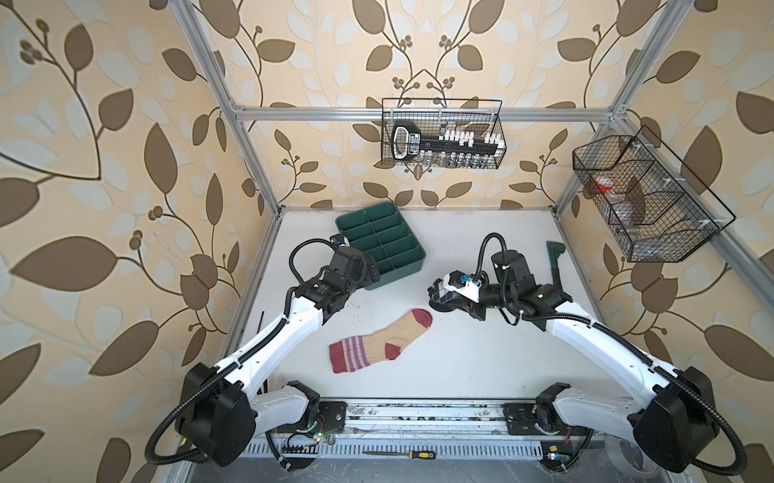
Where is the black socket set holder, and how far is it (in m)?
(408, 143), 0.851 m
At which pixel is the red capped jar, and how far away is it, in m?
(604, 184), 0.817 m
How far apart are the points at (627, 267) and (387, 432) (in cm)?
84.3
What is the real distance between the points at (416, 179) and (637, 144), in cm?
67.7
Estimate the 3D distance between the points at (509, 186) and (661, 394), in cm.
88.2
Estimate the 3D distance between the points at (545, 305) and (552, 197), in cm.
81.3
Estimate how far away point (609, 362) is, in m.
0.465
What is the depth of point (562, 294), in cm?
57.0
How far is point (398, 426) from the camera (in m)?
0.741
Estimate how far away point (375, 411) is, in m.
0.765
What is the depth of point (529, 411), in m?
0.755
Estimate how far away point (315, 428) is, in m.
0.729
